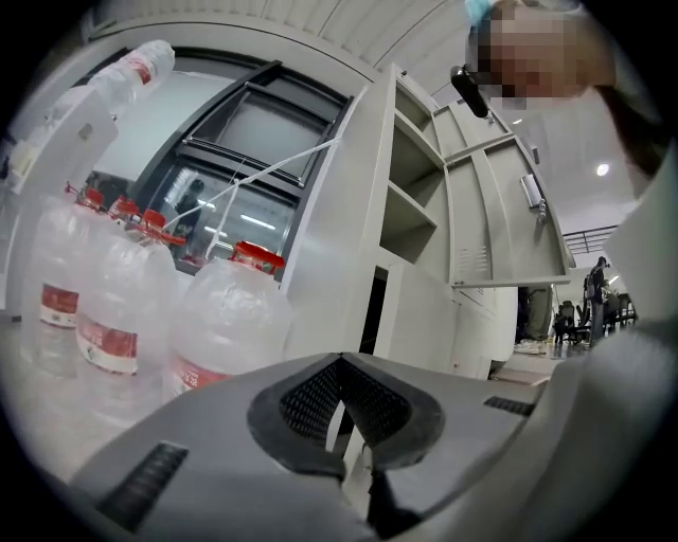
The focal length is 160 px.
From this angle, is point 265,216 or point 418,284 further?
point 265,216

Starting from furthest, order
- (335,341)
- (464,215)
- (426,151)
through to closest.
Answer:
(426,151) → (464,215) → (335,341)

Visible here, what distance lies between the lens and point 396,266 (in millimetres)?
238

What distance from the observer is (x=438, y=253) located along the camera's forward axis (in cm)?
40.6

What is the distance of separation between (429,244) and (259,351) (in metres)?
0.520

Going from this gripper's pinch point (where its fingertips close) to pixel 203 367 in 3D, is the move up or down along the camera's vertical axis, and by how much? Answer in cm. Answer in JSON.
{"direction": "down", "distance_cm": 12.6}

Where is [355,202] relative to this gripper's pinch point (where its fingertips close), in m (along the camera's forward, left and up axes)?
(0.160, -0.022, 0.175)

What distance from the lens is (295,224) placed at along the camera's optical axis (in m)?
0.876

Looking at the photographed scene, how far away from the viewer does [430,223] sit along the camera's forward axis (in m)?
0.454

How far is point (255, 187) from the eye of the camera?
0.874 meters

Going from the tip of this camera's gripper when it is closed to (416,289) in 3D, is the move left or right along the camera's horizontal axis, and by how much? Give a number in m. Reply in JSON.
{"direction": "right", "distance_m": 0.129}

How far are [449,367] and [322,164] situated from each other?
123.8 centimetres

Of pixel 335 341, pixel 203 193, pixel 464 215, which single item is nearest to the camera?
pixel 335 341

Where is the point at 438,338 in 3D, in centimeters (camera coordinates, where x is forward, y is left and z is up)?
(28.8, -20.7, -14.0)

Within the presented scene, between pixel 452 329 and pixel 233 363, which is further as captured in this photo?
pixel 452 329

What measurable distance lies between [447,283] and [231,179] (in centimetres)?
115.9

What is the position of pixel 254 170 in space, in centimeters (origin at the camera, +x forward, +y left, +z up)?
(79.7, 49.7, 59.7)

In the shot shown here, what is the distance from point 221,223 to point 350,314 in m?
0.543

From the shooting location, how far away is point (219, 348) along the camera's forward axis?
0.238m

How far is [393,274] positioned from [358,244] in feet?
0.245

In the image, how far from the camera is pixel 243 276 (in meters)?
0.295

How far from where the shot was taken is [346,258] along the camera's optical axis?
0.761 ft

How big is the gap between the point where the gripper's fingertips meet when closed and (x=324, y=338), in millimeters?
117

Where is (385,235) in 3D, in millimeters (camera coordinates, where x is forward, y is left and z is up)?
(596, -179, 138)

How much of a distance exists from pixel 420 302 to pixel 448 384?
0.232 metres

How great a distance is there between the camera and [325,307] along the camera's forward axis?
0.801ft

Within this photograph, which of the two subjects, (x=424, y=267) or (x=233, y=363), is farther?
(x=424, y=267)
